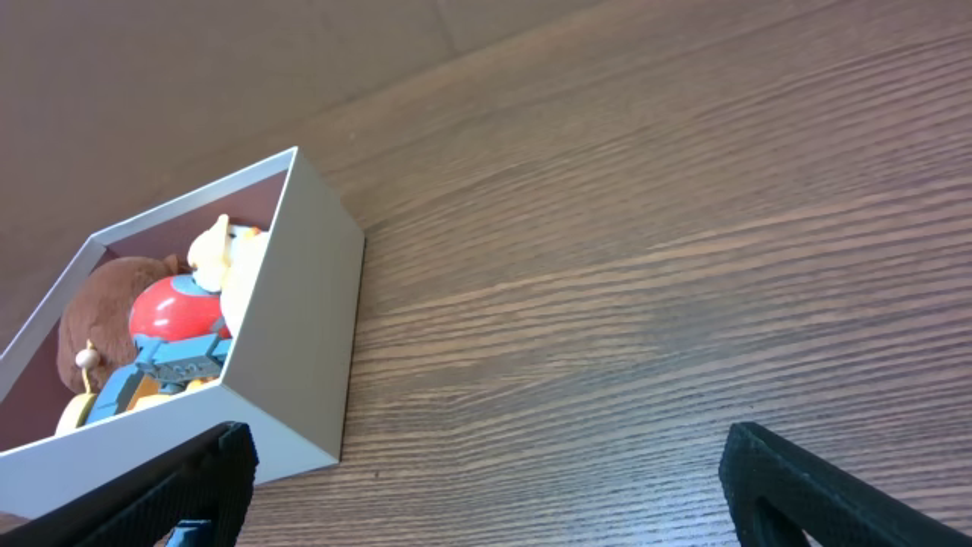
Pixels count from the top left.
- What's the remaining forward stroke to the brown plush?
(A) 201 mm (B) 291 mm (C) 423 mm
- A
- left or right of the gripper, the brown plush?
(A) right (B) left
- B
